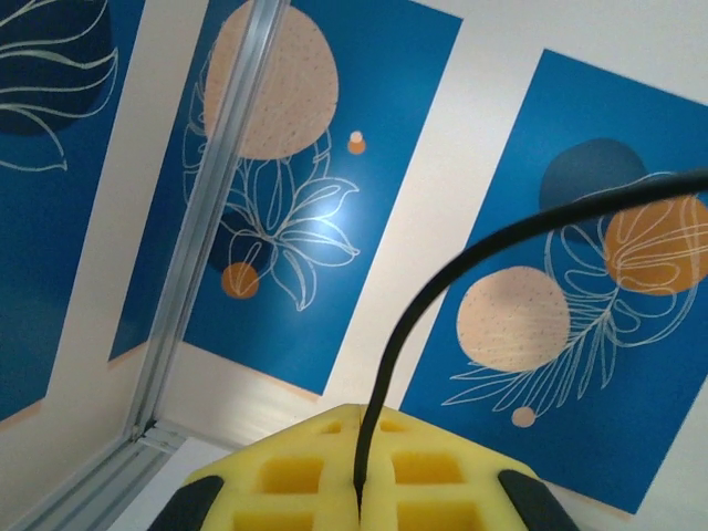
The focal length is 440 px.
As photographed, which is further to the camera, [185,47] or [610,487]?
[610,487]

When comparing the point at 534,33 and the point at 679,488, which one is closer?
the point at 534,33

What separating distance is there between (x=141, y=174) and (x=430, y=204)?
1.291ft

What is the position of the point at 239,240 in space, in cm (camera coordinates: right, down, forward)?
(-18.1, -3.8, 68.6)

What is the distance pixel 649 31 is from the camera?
1.974 feet

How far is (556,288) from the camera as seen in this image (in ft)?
2.15

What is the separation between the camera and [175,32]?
0.46 metres

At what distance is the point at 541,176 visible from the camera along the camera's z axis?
63.8 centimetres

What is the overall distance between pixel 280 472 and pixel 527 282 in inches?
25.45

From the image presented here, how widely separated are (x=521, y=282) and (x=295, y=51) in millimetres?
484

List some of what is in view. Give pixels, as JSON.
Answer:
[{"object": "black cable", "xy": [443, 278]}]

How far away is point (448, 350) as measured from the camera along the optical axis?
682mm

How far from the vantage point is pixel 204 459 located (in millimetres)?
652

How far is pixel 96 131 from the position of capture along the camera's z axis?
1.306 ft

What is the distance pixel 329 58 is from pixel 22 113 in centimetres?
42.8

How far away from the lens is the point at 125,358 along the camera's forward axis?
0.62 meters

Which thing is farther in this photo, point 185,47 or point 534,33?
point 534,33

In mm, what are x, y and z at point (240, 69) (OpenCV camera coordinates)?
(-165, -283, 625)
